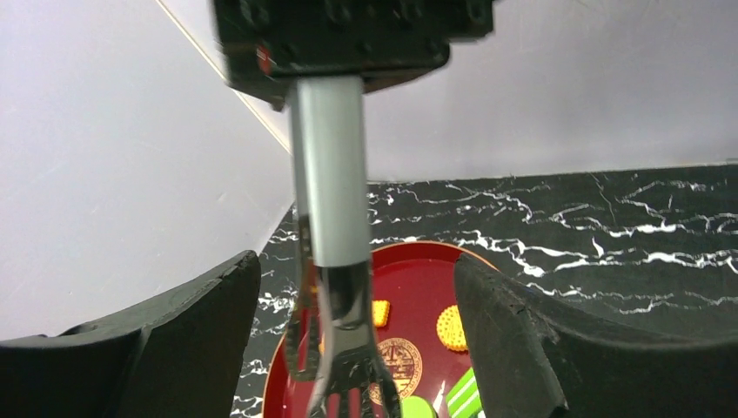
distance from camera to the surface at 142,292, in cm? 54.7
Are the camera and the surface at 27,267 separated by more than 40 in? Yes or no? No
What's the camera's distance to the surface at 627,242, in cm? 36.2
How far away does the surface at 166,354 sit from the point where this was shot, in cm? 7.7
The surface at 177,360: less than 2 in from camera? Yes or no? No
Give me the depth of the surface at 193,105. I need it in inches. 24.0
